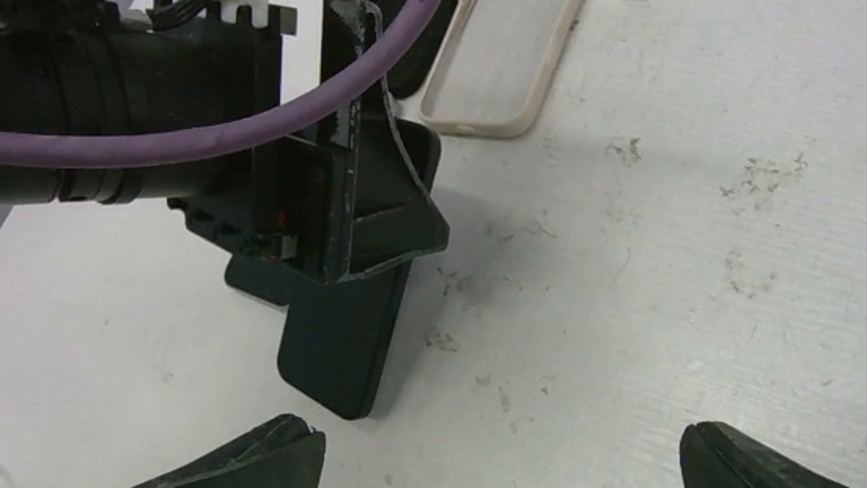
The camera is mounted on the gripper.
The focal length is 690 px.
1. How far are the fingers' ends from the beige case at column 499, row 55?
My estimate: 312 millimetres.
